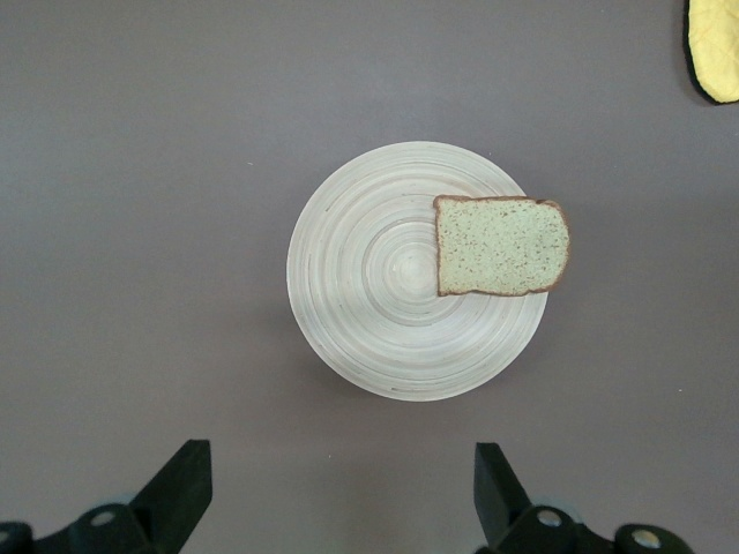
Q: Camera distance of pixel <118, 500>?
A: It's about 0.596 m away.
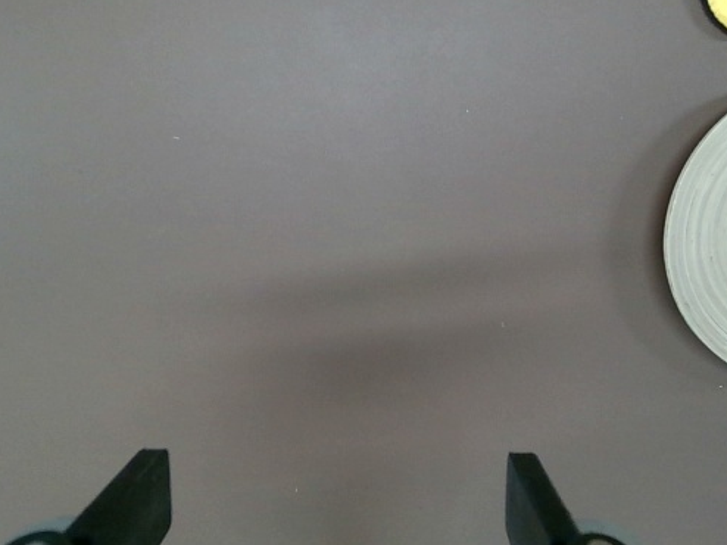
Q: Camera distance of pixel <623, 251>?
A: It's about 0.549 m away.
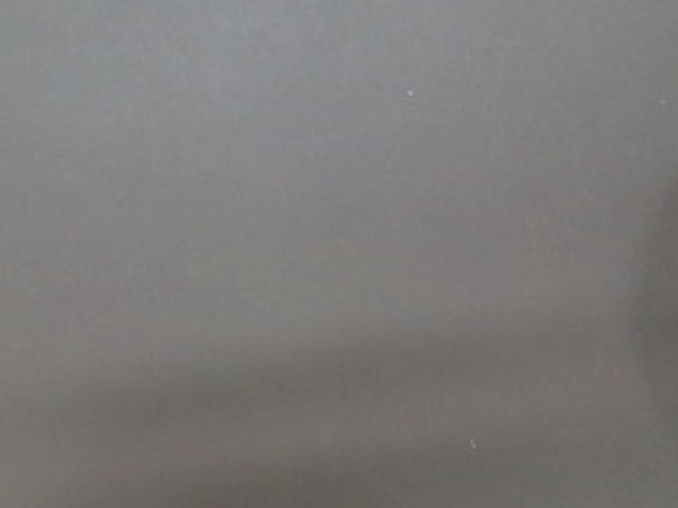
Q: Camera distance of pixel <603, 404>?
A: It's about 0.578 m away.
